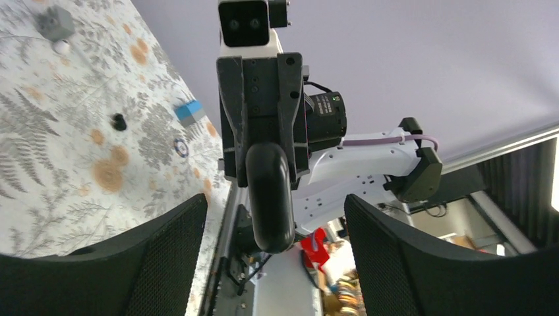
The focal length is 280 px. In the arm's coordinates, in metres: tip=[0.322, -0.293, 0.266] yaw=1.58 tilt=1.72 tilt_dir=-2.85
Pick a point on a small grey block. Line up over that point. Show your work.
Small grey block: pixel (55, 22)
Where the gripper would land: (271, 198)
Error right in the picture ≈ -0.179 m
Error up in the picture ≈ 0.273 m
Picture right, in the arm's axes = (cos(yaw), sin(yaw)) = (cos(1.58), sin(1.58)) = (-0.009, 1.000)
Picture up, in the arm's axes = (-sin(yaw), cos(yaw)) = (-1.000, -0.009)
Move = error right × picture right + error up × picture up = -0.179 × (-0.009, 1.000) + 0.273 × (-1.000, -0.009) = (-0.271, -0.181) m
New position = tip + move = (0.322, -0.293) + (-0.271, -0.181) = (0.051, -0.474) m
Distance to move = √((-0.271)² + (-0.181)²) = 0.326 m
Lined up before moving (within 0.02 m)? 0.326 ≥ 0.02, so no
